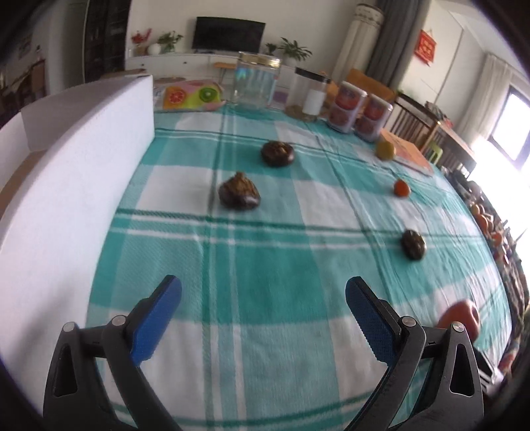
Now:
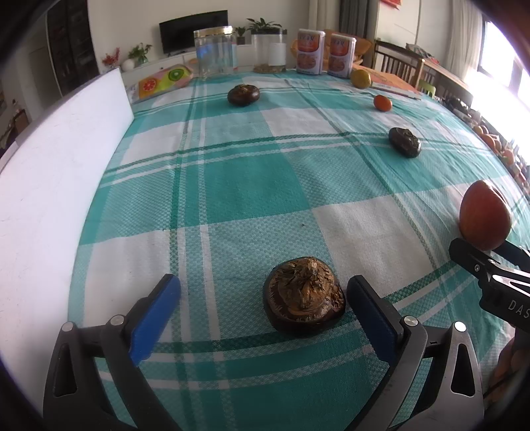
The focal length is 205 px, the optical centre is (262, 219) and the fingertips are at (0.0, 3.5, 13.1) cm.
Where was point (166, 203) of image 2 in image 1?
[195, 289]
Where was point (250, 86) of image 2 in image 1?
[287, 146]
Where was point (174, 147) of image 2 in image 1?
[201, 208]
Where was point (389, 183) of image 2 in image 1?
[391, 293]
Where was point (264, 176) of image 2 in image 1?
[294, 278]
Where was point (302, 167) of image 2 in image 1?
[327, 273]
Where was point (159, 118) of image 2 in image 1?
[184, 152]
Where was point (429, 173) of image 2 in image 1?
[425, 277]
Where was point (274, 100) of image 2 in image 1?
[305, 166]
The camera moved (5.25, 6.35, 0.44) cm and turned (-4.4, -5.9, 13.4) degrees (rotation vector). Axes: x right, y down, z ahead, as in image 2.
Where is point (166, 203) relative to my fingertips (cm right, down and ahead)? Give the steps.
In image 1: (195, 289)
Lens distortion: too large to triangulate
Estimated depth ≈ 14.9 cm
Right of the camera ≈ -7.6 cm
Down from the camera ≈ -1.3 cm
From the fingertips = (right, down, depth) - fingertips = (-7.6, -1.3, 14.9) - (0.0, 3.5, 13.1) = (-7.6, -4.8, 1.8) cm
Between the fingers? no
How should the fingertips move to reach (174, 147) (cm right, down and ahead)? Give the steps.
In image 1: (201, 208)
Lens distortion: too large to triangulate
Estimated depth ≈ 19.8 cm
Right of the camera ≈ -9.6 cm
Down from the camera ≈ -7.9 cm
From the fingertips = (right, down, depth) - fingertips = (-9.6, -7.9, 19.8) - (0.0, 3.5, 13.1) = (-9.6, -11.4, 6.7) cm
Between the fingers? no
